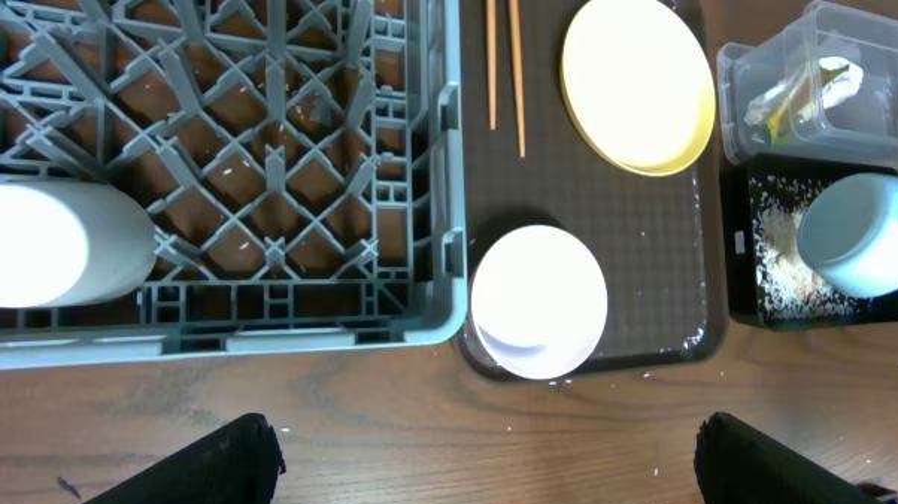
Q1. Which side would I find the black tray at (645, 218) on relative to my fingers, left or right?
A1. right

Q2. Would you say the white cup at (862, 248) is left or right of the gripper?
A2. right

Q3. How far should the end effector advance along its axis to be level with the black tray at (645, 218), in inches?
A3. 15.1 in

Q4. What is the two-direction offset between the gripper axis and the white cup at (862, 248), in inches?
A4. right by 12.7 in, down by 3.5 in

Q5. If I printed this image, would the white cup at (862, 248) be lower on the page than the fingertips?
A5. no

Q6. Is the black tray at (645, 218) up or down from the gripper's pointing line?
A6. down

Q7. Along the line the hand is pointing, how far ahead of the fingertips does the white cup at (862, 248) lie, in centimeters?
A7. 30.1 cm

